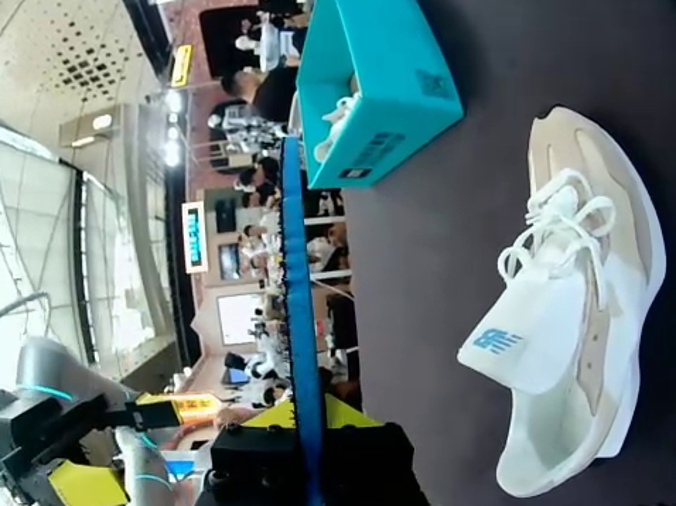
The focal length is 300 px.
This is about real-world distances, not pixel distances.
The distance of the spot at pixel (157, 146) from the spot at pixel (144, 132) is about 48.2 centimeters.
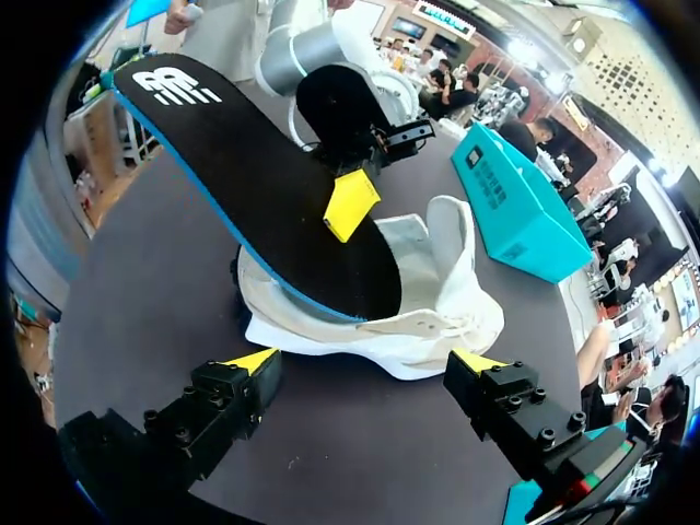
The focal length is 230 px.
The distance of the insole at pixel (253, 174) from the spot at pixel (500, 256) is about 42.2 centimeters.
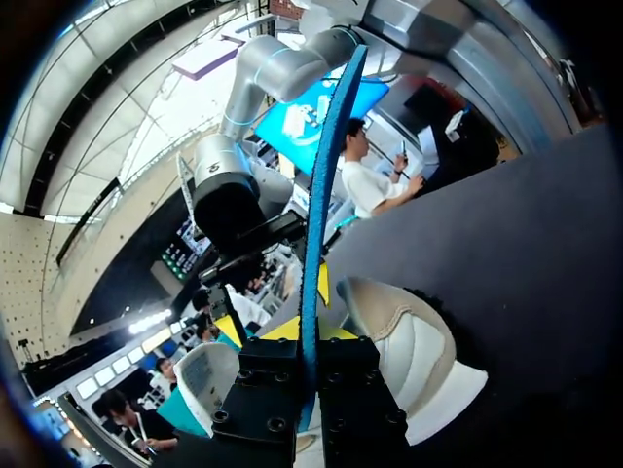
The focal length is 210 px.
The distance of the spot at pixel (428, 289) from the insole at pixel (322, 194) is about 21.3 centimeters.
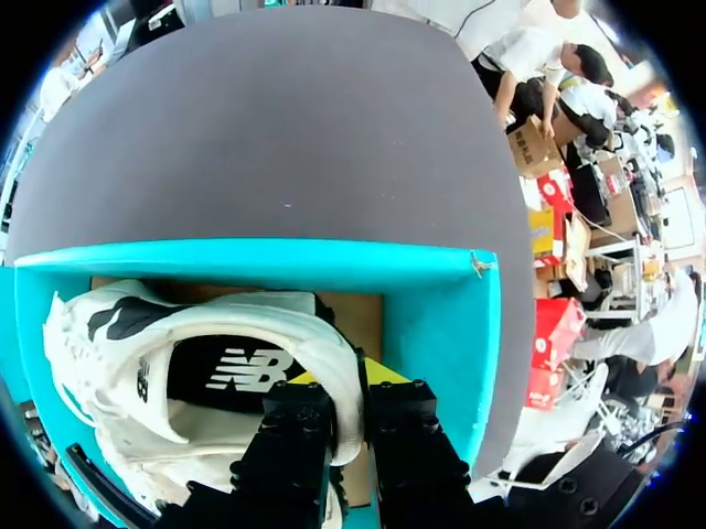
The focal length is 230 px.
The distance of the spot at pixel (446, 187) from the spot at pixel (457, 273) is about 19.6 centimeters.
